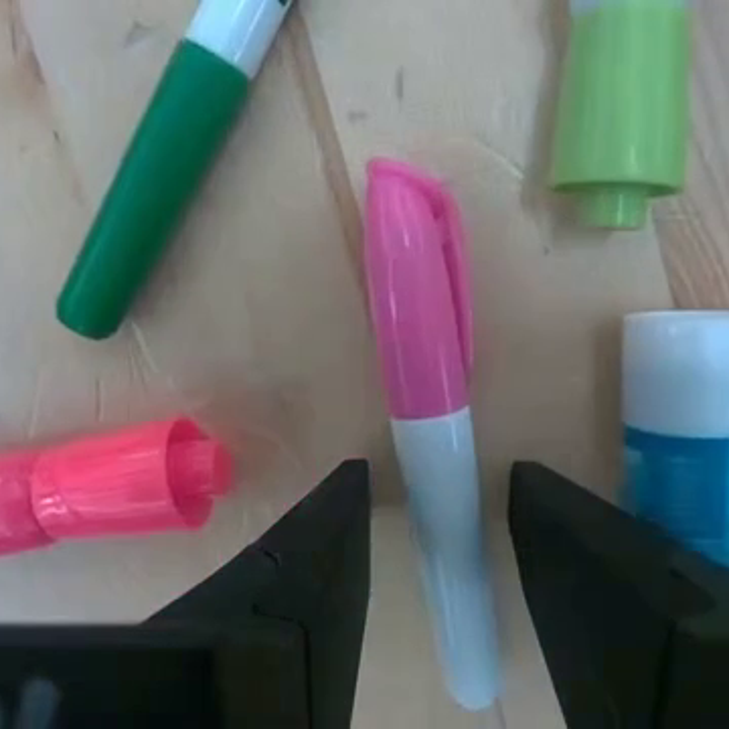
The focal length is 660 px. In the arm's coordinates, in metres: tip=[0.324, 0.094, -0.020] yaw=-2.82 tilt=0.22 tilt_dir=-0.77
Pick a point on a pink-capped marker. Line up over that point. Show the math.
Pink-capped marker: at (420, 406)
Where the gripper would land: (442, 480)
Error right in the image ~ -0.004 m
Error up in the image ~ 0.016 m
Image right, in the arm's axes = (cos(yaw), sin(yaw)) = (cos(-2.82), sin(-2.82)) = (-0.949, -0.316)
Image up, in the arm's axes = (-sin(yaw), cos(yaw)) = (0.316, -0.949)
Move = error right * image right + error up * image up = -0.004 * (-0.949, -0.316) + 0.016 * (0.316, -0.949) = (0.009, -0.014) m
New position = tip + move = (0.324, 0.094) + (0.009, -0.014) = (0.333, 0.080) m
Length of the move = sqrt(0.009**2 + (-0.014)**2) = 0.017 m
Already lined up (within 0.02 m)? 0.017 < 0.02, so yes
